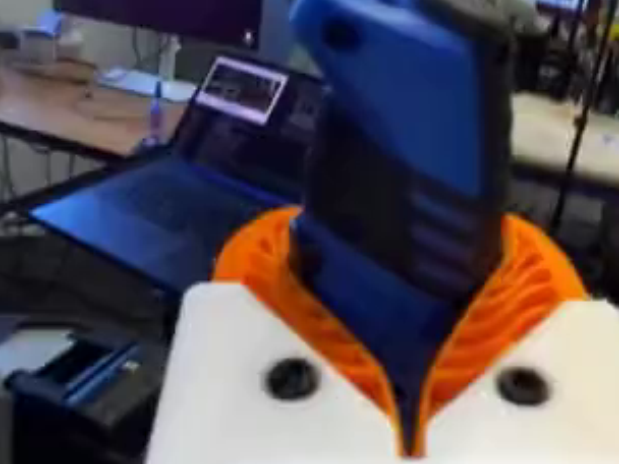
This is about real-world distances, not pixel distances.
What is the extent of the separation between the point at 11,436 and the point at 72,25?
2.10m

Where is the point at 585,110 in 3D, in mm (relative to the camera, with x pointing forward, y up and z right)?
(1899, 321, 732)

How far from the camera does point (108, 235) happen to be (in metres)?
1.04

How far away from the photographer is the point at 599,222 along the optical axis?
3.04 metres

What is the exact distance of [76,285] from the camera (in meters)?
2.59

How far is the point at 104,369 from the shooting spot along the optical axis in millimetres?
406

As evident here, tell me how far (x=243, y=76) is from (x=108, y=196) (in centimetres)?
28.5

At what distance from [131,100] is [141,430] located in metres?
1.73

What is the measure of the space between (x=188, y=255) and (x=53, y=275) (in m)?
1.76

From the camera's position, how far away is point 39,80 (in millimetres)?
2039

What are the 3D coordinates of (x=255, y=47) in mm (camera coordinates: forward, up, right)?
(1955, 485, -140)

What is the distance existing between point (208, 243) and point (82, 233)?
6.47 inches

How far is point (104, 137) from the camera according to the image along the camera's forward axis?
1.71 metres

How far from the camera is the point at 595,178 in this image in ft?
7.07

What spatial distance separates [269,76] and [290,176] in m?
0.17

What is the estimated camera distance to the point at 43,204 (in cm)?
110.4

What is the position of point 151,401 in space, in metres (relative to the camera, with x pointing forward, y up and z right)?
(0.395, -0.086, -0.079)

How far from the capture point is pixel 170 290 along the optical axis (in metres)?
0.94
